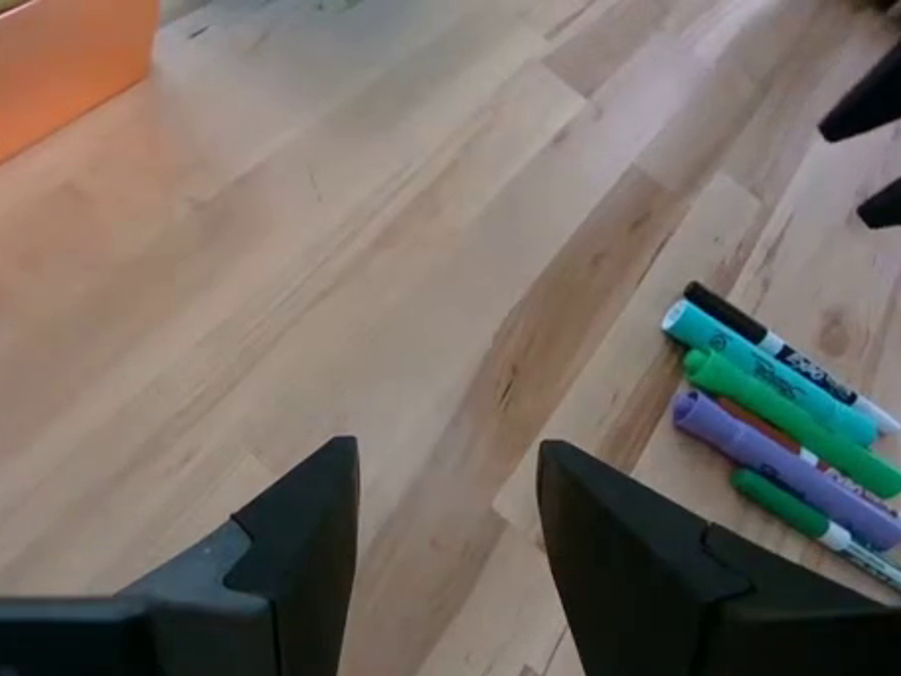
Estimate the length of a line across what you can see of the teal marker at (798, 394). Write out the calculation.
Real span ≈ 12.3 cm
Opposite edges: (667, 311), (872, 442)
Span in the image = √((872 - 667)² + (442 - 311)²) = 243 px
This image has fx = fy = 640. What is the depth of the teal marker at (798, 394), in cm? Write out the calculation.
Depth = focal length · real span / span in the image = 640 · 12.3 / 243 = 32.4 cm
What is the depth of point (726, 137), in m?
0.41
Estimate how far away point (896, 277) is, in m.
0.41
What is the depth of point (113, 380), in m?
0.24
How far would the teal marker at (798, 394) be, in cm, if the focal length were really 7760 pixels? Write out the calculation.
Depth = focal length · real span / span in the image = 7760 · 12.3 / 243 = 392.8 cm
